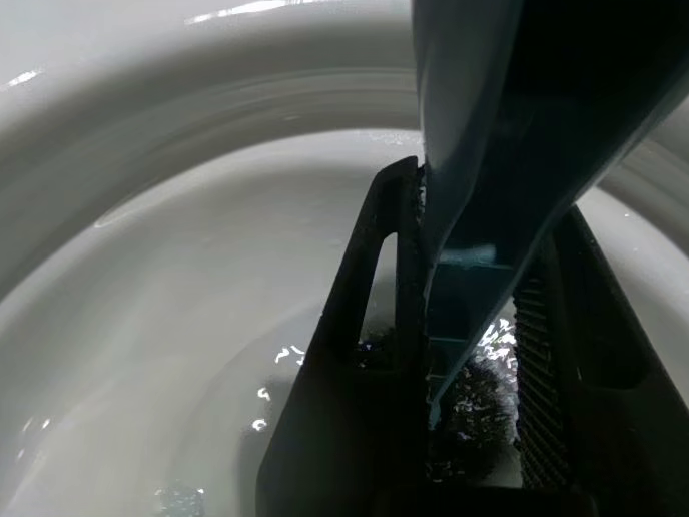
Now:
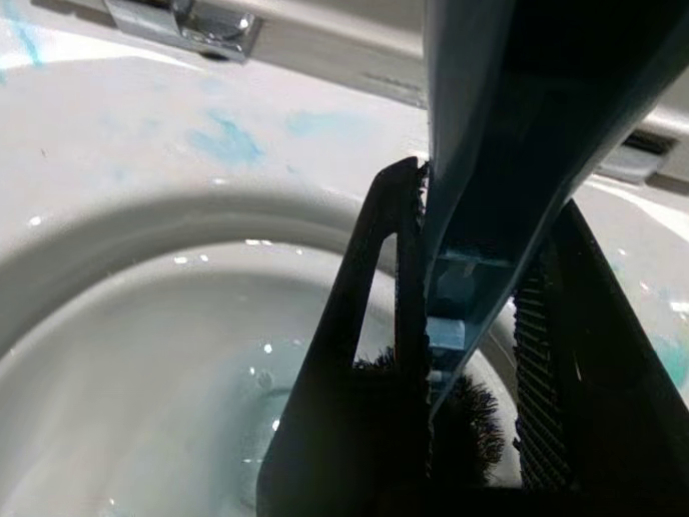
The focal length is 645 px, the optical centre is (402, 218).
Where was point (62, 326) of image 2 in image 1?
[173, 203]
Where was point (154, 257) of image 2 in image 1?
[328, 124]
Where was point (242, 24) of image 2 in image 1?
out of view
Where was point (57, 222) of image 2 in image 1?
[212, 29]
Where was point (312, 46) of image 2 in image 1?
out of view
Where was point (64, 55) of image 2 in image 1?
out of view
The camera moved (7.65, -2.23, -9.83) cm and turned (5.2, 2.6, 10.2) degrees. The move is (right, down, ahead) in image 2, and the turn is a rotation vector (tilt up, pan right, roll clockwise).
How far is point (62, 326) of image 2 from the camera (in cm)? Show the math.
In image 1: (173, 203)
Lens distortion: small
Corrected for the turn = (173, 203) rotated by (-5.2, -2.6, -10.2) degrees = (145, 306)
Parallax in x = 145 − 62 = 83 px
Pixels from centre = 145 − 402 = -257 px
Depth = (focal length × move right − pixels from centre × move ahead) ÷ parallax = (645 × 7.65 − (-257) × (-9.83)) ÷ 83 = (4934.25 − 2526.31) ÷ 83 = 2407.94 ÷ 83 = 29.0 cm
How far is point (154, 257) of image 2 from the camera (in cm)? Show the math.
In image 1: (328, 124)
Lens distortion: small
Corrected for the turn = (328, 124) rotated by (-5.2, -2.6, -10.2) degrees = (289, 200)
Parallax in x = 289 − 154 = 135 px
Pixels from centre = 289 − 402 = -113 px
Depth = (focal length × move right − pixels from centre × move ahead) ÷ parallax = (645 × 7.65 − (-113) × (-9.83)) ÷ 135 = (4934.25 − 1110.79) ÷ 135 = 3823.46 ÷ 135 = 28.3 cm
